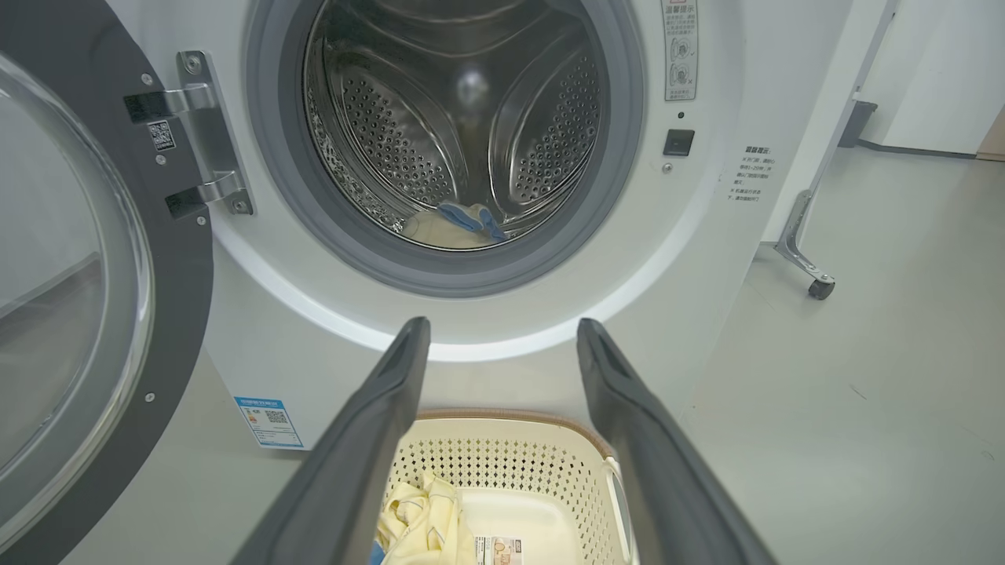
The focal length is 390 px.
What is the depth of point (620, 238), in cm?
37.8
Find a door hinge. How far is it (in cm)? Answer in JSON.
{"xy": [193, 103], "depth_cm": 29.6}
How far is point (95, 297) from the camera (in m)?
0.239
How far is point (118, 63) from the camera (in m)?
0.236
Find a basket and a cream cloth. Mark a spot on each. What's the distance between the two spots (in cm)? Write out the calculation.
Basket: at (528, 465), depth ≈ 51.5 cm
Cream cloth: at (424, 534), depth ≈ 41.3 cm
Difference across the image ≈ 12.3 cm
Depth difference = 51.5 - 41.3 = 10.2 cm
Total distance = √(difference across the image² + depth difference²) = √(12.3² + 10.2²) = 16.0 cm
